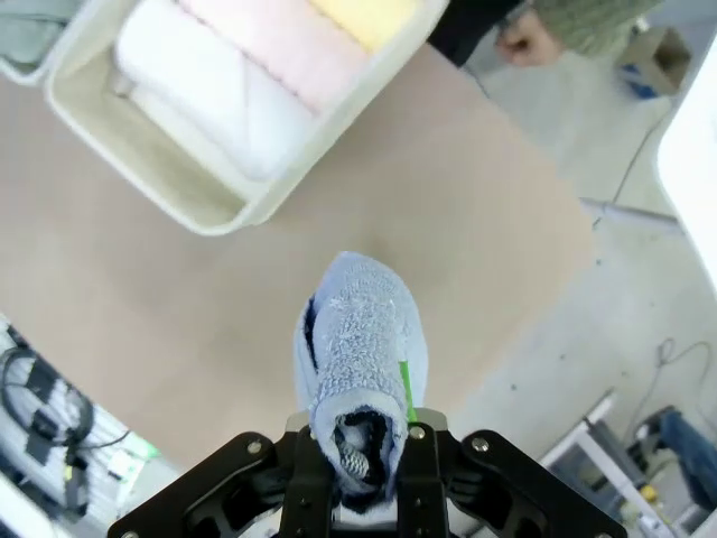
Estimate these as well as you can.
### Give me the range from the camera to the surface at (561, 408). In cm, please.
161 centimetres

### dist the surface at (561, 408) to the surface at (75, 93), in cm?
192 centimetres

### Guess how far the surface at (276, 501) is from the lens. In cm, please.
10 centimetres

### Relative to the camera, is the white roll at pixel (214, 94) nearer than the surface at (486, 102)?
yes

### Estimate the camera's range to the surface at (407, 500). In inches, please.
3 inches

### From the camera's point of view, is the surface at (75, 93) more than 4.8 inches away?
yes

